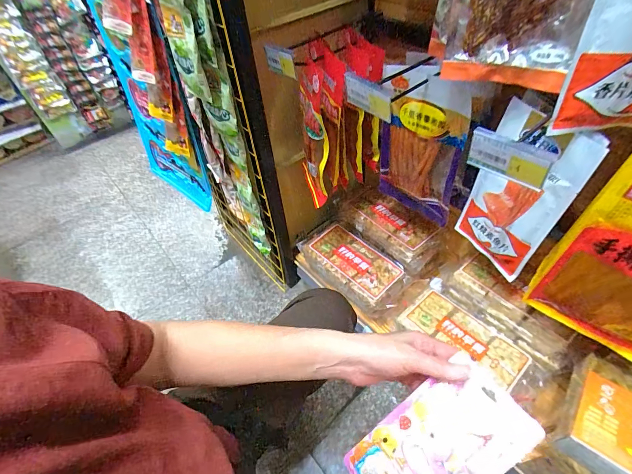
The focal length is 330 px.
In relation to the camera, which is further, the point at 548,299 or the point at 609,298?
the point at 548,299

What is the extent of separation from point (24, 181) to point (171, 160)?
1413mm

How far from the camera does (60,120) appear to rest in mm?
1870

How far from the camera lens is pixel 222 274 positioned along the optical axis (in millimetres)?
1174

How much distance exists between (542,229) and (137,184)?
1.677 metres

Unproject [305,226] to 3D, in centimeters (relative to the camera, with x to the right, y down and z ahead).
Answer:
(-3.1, -3.2, 102.4)

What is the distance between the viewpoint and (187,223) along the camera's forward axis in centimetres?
136.3

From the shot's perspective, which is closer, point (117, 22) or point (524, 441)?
point (524, 441)

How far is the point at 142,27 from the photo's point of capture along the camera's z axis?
0.618 meters

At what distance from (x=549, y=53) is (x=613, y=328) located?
15.41 inches

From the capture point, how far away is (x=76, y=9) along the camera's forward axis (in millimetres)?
1605

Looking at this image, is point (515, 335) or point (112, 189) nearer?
point (515, 335)

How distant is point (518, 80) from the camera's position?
410 millimetres

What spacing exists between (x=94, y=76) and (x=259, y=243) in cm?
161.7

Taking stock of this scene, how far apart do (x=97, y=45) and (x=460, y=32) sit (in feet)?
6.601

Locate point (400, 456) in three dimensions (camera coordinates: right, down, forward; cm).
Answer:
(8.5, 22.1, 33.6)

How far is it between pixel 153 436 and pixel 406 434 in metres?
0.241

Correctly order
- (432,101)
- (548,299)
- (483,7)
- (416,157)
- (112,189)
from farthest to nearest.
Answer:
(112,189) > (416,157) > (432,101) > (548,299) > (483,7)

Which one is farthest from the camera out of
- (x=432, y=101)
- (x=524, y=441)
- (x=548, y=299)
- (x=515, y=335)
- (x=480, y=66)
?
(x=515, y=335)

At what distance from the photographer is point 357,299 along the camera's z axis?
2.618ft

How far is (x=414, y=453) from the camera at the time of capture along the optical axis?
0.332 m

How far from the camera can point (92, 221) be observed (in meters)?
1.453

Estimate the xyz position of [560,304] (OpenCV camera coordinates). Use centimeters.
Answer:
(37.7, 10.4, 51.3)
